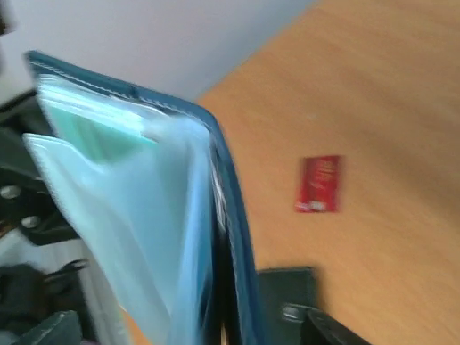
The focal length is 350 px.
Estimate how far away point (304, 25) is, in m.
0.609
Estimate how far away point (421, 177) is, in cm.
39.4
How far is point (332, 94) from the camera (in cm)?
50.8
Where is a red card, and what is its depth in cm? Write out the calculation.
Pixel: (320, 170)
Edges: (301, 183), (338, 185)
Size in pixels = sqrt((338 - 301)**2 + (185 - 183)**2) = 37 px
Physical size ~ 4.5 cm
Distance = focal length * physical size / size in pixels = 350 * 4.5 / 37 = 42.6 cm
